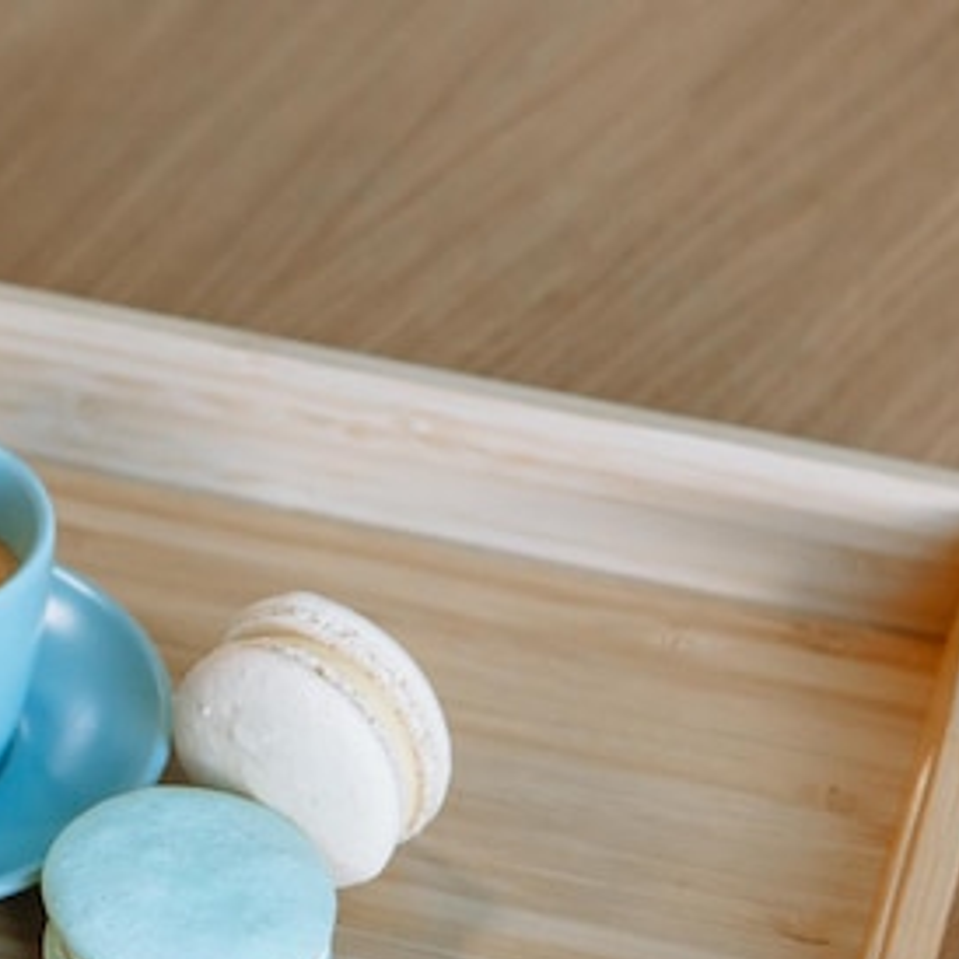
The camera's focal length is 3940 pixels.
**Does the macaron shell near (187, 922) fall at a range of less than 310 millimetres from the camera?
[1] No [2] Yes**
1

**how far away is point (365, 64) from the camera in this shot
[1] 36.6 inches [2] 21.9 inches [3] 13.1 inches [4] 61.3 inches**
1

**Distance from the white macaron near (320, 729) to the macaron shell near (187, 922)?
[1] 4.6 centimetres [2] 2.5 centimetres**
1

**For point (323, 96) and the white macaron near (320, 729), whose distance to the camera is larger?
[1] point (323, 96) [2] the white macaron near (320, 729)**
1

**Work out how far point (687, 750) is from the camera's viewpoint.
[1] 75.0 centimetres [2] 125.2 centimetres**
1

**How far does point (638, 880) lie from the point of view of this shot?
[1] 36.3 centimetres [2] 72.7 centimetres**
2

